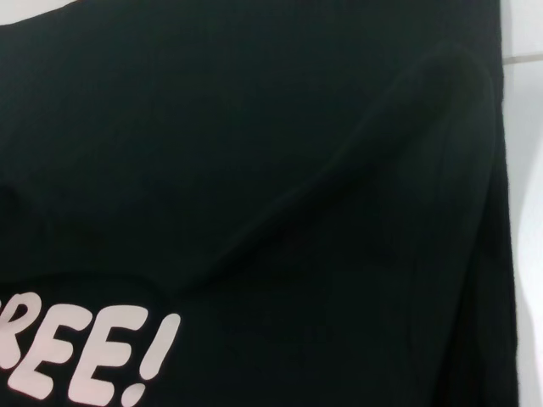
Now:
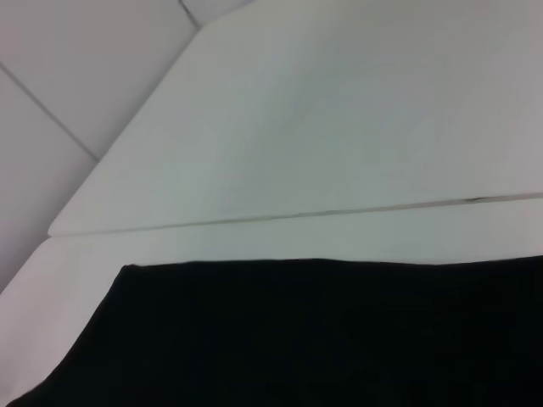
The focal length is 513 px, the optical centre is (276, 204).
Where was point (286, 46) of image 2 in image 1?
out of view
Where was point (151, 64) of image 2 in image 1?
out of view
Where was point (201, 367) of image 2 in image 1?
out of view
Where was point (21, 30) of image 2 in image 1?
out of view
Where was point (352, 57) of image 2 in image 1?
out of view
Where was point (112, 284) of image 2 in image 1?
out of view
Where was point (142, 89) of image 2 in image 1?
out of view
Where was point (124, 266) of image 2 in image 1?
out of view
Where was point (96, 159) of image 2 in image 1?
out of view
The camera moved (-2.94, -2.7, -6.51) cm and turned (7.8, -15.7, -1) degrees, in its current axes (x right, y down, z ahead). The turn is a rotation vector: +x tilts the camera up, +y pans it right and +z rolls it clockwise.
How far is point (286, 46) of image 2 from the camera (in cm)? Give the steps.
Match in image 1: out of view, so can't triangulate
Estimated depth ≈ 82.4 cm
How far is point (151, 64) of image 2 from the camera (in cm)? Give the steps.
Match in image 1: out of view, so can't triangulate
Estimated depth ≈ 107.9 cm
